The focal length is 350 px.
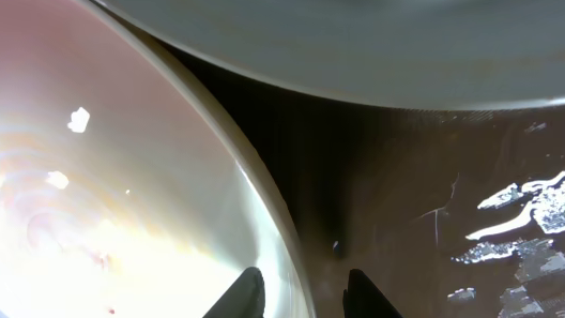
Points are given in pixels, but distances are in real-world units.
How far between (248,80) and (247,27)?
1.8 cm

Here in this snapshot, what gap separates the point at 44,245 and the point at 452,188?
14.5 centimetres

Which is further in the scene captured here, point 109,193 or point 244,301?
point 109,193

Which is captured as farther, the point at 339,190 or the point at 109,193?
the point at 109,193

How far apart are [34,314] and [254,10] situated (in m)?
0.163

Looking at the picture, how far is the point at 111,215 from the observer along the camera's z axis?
11.8 cm

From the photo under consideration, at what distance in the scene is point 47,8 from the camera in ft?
0.293

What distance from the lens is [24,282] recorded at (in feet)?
0.487

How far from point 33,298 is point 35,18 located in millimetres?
118

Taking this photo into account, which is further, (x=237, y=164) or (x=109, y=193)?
(x=109, y=193)

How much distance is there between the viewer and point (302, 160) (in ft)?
0.299

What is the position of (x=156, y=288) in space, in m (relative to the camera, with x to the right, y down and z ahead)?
(-0.044, 0.046, 0.124)

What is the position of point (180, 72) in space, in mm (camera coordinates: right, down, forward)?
(-25, -21, 86)

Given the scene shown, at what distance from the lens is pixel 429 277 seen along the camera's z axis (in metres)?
0.097

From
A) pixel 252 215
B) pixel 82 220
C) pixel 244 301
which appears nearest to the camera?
pixel 244 301

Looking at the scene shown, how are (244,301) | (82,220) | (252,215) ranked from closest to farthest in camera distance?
(244,301), (252,215), (82,220)

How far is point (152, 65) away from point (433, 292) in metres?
0.099

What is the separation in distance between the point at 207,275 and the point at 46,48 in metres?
0.080

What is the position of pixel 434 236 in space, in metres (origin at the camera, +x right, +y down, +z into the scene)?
(0.041, 0.020, 0.090)

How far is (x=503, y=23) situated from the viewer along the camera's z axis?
60mm

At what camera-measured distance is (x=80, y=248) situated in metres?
0.130

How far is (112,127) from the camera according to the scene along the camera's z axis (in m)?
0.101

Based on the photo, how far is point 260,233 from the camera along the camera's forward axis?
0.326 ft
